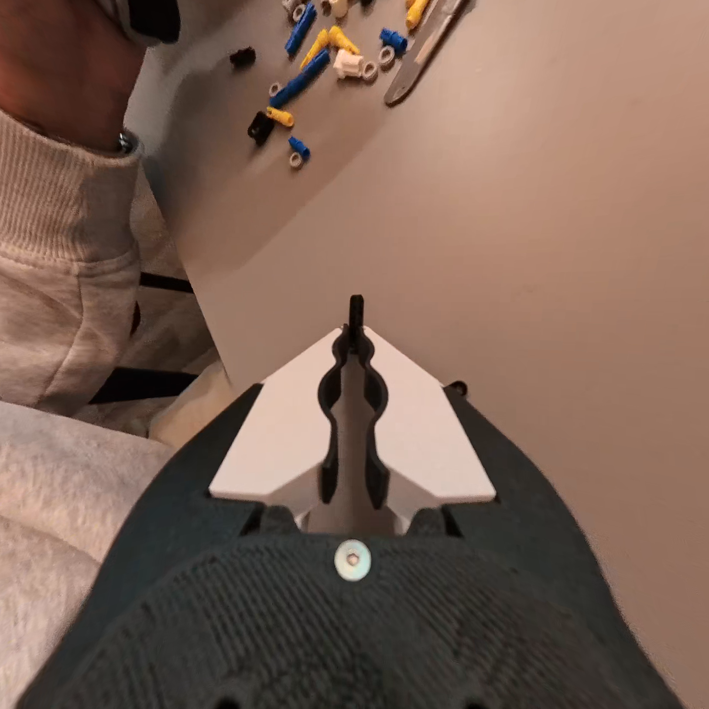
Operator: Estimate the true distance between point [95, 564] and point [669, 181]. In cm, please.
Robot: 30.9
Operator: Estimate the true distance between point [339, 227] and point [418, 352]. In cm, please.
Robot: 8.0
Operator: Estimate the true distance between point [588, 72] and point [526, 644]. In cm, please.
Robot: 18.0
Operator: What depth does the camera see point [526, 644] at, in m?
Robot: 0.041
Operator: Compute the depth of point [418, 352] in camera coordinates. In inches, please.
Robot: 5.8
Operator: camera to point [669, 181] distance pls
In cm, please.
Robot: 10.8
